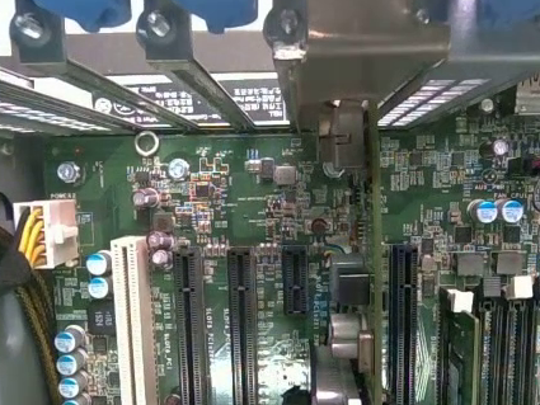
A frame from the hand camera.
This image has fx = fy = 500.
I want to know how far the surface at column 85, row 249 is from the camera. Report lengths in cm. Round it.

20 cm.

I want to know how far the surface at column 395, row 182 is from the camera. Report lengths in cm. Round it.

19 cm.

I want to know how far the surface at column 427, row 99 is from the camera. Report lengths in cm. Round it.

12 cm.

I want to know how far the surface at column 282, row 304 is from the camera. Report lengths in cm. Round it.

19 cm.

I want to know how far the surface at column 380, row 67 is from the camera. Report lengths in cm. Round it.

9 cm.

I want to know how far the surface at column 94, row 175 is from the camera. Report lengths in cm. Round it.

19 cm.

